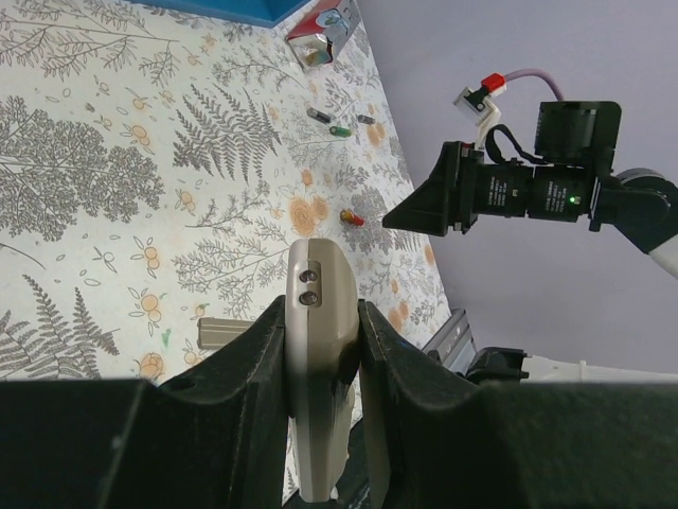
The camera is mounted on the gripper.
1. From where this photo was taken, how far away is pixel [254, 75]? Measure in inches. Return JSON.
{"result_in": 17.9}
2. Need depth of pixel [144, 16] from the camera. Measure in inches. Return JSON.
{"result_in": 13.6}
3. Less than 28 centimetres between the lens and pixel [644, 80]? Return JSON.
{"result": false}
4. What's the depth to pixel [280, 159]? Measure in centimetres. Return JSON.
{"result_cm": 45.6}
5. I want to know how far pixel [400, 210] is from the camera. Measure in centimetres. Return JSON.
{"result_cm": 47.6}
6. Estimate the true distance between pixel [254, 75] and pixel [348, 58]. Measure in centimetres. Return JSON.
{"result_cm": 26.9}
